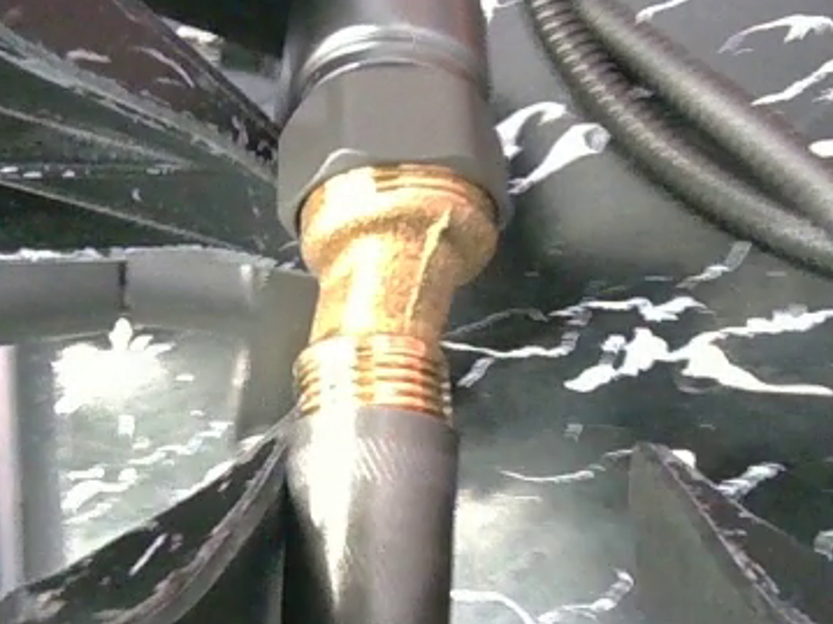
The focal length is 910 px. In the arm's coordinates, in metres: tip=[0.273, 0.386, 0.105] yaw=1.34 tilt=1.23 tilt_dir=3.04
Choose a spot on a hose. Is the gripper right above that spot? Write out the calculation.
Hose: pixel (367, 518)
Where the gripper would land: (485, 460)
Error right in the image ≈ 0.003 m
Error up in the image ≈ -0.016 m
Image right, in the arm's axes = (cos(yaw), sin(yaw)) = (cos(1.34), sin(1.34)) = (0.229, 0.973)
Image up, in the arm's axes = (-sin(yaw), cos(yaw)) = (-0.973, 0.229)
Move = error right × image right + error up × image up = 0.003 × (0.229, 0.973) + (-0.016) × (-0.973, 0.229) = (0.016, -0.001) m
Goal = tip + move = (0.273, 0.386) + (0.016, -0.001) = (0.289, 0.385) m
Length of the move = √(0.016² + (-0.001)²) = 0.016 m
Lined up (within 0.02 m)? 0.016 < 0.02, so yes
